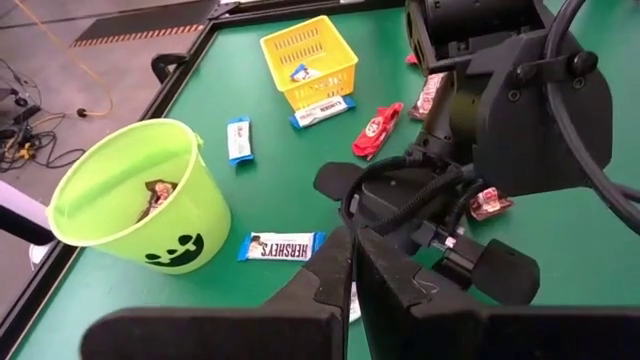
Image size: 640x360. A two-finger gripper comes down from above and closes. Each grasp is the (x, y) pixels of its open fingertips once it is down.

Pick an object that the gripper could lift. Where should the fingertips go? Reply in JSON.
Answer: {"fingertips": [[361, 125], [396, 138]]}

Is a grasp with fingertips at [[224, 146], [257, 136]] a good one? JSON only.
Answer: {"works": true}

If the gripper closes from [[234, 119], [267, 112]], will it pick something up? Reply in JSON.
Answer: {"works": false, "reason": "slips"}

